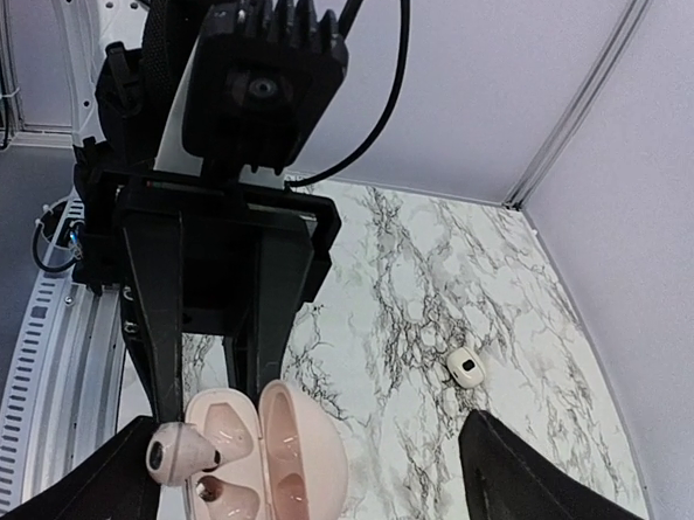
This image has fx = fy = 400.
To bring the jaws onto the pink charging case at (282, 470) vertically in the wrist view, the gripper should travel 0.4 cm down.
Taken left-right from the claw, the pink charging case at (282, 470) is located 0.8 cm left.
